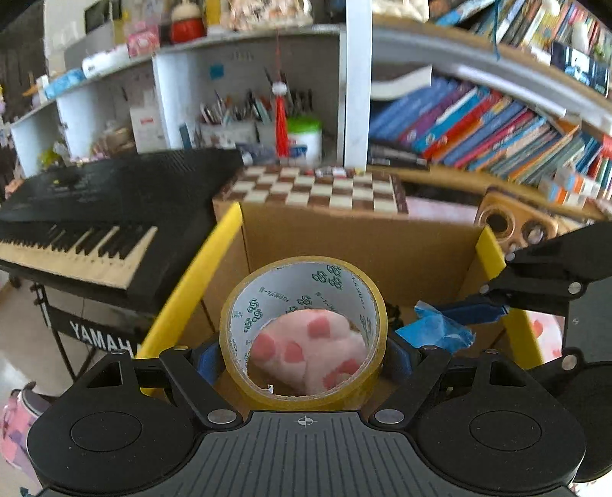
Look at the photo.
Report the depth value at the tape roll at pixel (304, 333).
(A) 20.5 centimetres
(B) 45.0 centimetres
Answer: A
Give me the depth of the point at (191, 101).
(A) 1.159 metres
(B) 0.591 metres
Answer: B
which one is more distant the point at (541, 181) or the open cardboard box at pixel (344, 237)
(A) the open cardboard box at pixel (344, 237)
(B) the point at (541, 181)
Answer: B
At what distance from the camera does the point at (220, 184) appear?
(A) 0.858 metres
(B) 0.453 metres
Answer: B
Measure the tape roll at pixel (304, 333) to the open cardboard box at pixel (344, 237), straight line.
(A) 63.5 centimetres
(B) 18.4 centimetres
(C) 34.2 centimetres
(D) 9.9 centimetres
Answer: D
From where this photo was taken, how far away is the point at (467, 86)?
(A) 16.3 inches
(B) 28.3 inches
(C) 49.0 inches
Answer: A
